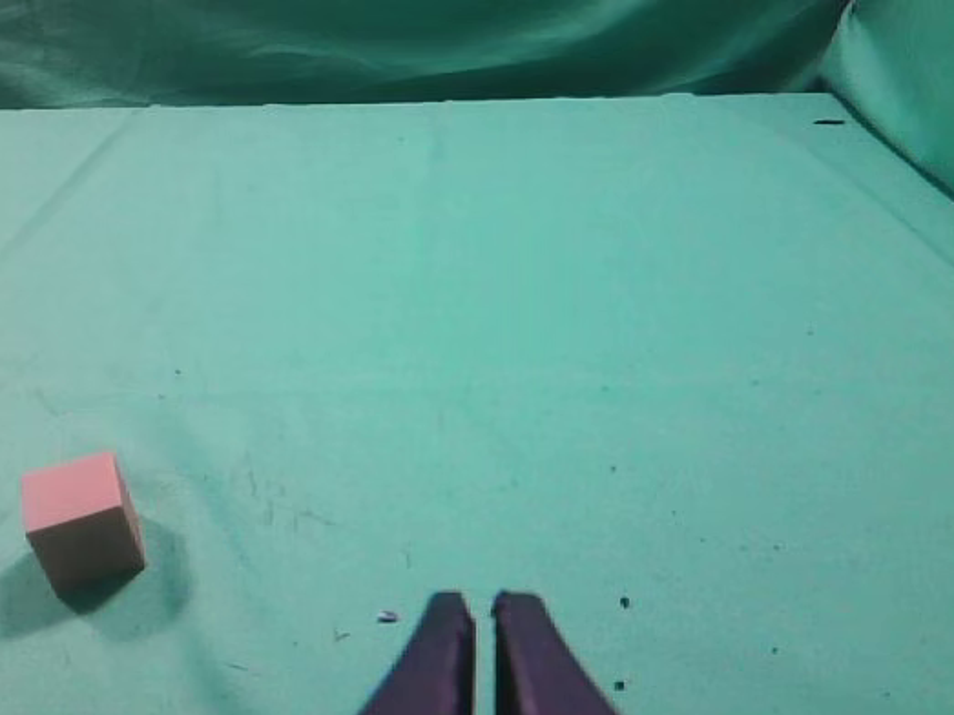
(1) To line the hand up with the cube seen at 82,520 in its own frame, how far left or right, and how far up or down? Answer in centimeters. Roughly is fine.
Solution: Left by 12 centimeters, down by 8 centimeters.
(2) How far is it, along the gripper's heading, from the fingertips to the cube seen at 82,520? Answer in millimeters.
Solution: 153 millimeters.
